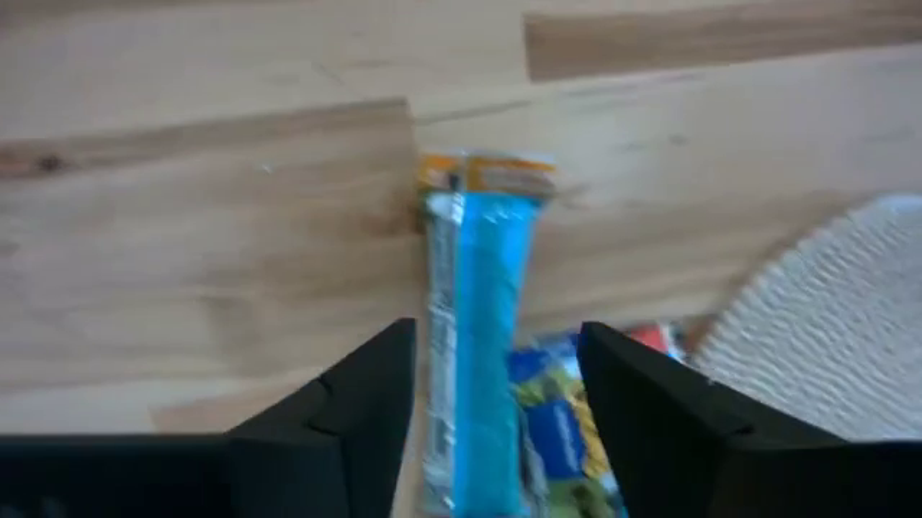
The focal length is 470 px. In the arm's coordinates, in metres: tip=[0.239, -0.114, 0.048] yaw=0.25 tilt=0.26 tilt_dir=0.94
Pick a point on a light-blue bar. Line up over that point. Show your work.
Light-blue bar: at (476, 304)
Spot straight below the gripper: (474, 304)
Offset right in the image: about 0.001 m
Offset up in the image: about 0.000 m
Image right, in the arm's axes = (cos(yaw), sin(yaw)) = (cos(0.25), sin(0.25)) = (0.969, 0.247)
Image up, in the arm's axes = (-sin(yaw), cos(yaw)) = (-0.247, 0.969)
Move = offset right * image right + offset up * image up = 0.001 * (0.969, 0.247) + 0.000 * (-0.247, 0.969) = (0.001, 0.000) m
Target = tip + move = (0.239, -0.114) + (0.001, 0.000) = (0.240, -0.114) m
Length of the move = sqrt(0.001^2 + 0.000^2) = 0.001 m
Lined up before the move (within 0.02 m)? 0.001 < 0.02, so yes
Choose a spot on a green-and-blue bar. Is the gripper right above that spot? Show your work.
Green-and-blue bar: at (561, 433)
Spot straight below the gripper: (474, 304)
Offset right in the image: about 0.029 m
Offset up in the image: about -0.045 m
Image right, in the arm's axes = (cos(yaw), sin(yaw)) = (cos(0.25), sin(0.25)) = (0.969, 0.247)
Image up, in the arm's axes = (-sin(yaw), cos(yaw)) = (-0.247, 0.969)
Move = offset right * image right + offset up * image up = 0.029 * (0.969, 0.247) + (-0.045) * (-0.247, 0.969) = (0.039, -0.036) m
Target = tip + move = (0.239, -0.114) + (0.039, -0.036) = (0.278, -0.150) m
Length of the move = sqrt(0.039^2 + (-0.036)^2) = 0.053 m
Lined up (within 0.02 m)? 0.053 >= 0.02, so no
